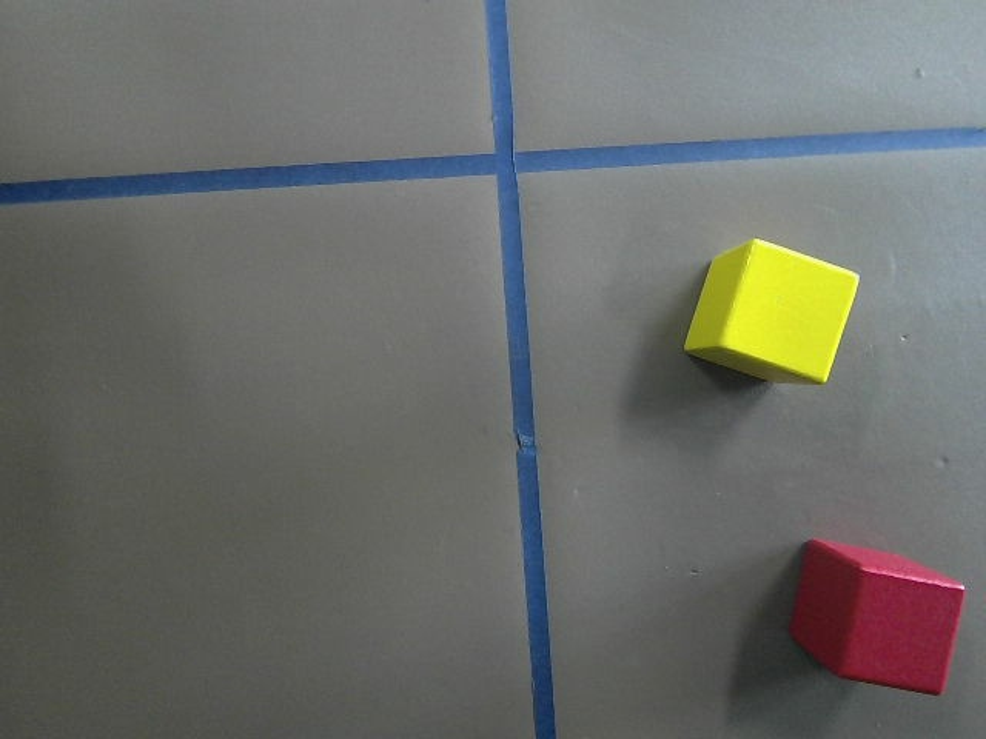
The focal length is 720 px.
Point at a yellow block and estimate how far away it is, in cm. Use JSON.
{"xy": [772, 314], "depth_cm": 29.8}
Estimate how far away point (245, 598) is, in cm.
33.9
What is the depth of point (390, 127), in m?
0.34
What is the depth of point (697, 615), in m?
0.35
